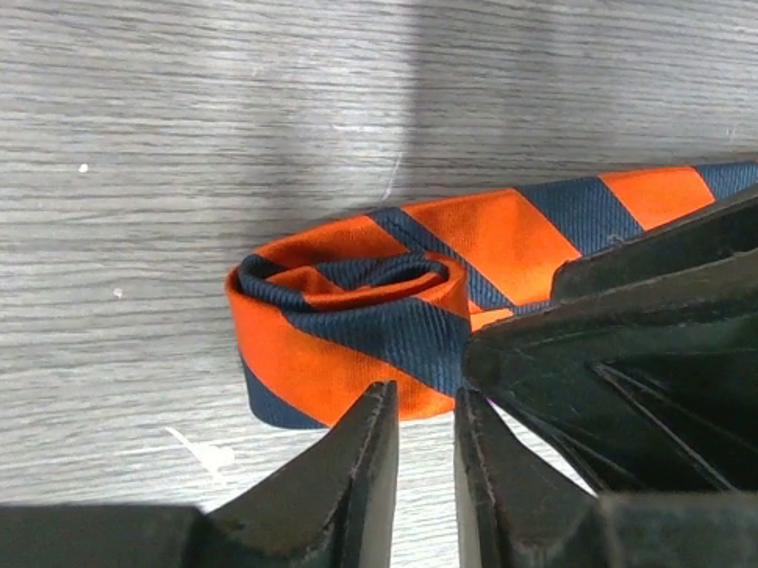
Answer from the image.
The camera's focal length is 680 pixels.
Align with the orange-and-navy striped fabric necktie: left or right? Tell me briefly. Easy: left.
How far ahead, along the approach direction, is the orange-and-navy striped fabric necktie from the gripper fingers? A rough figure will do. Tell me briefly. Still 2 cm.
